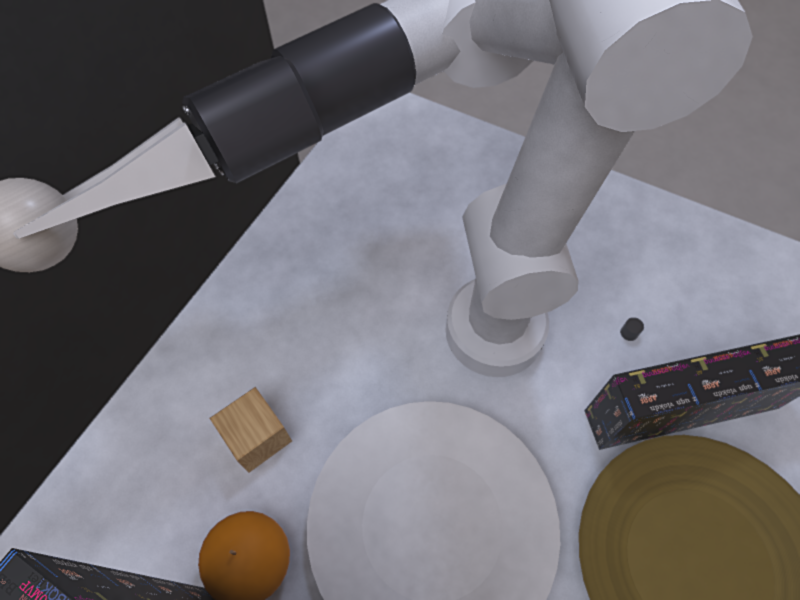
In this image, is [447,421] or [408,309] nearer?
[447,421]

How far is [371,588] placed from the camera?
19.16 inches

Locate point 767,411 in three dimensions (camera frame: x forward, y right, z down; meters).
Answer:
(0.562, 0.342, 0.104)

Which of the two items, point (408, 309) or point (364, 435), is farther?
point (408, 309)

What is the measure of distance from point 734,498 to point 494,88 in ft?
4.84

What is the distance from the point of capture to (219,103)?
335mm

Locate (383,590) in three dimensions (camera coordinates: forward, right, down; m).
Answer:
(0.488, -0.013, 0.234)

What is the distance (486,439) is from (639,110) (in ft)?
1.07

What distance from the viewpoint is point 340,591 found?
47.9cm

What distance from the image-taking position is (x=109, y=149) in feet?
2.15

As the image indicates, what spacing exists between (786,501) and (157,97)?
2.435ft

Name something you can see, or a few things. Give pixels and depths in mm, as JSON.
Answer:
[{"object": "box", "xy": [696, 392], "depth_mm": 475}, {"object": "plate", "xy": [432, 511], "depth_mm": 518}]

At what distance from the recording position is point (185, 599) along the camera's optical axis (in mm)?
384

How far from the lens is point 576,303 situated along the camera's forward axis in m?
0.62

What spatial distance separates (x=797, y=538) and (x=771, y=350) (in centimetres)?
15.7

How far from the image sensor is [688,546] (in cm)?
50.4

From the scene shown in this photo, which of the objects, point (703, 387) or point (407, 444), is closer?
point (703, 387)

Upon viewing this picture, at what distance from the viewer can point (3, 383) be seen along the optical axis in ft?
2.18
